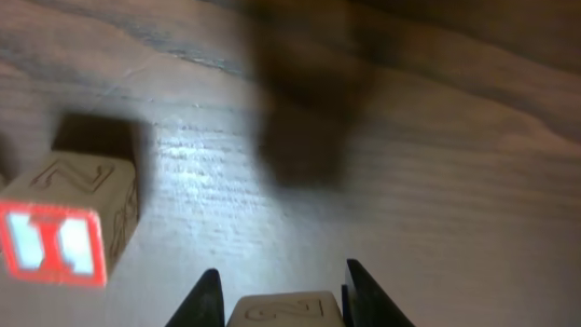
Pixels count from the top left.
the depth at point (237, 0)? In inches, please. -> The depth is 3.8 in.
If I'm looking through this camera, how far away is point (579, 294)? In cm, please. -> It's roughly 16.2 cm from the lens.
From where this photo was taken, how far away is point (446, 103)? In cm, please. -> That's 11.5 cm.
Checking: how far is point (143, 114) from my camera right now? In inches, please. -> 4.4 in.
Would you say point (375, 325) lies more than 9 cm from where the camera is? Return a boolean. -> False
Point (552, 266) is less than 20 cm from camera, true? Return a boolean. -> True
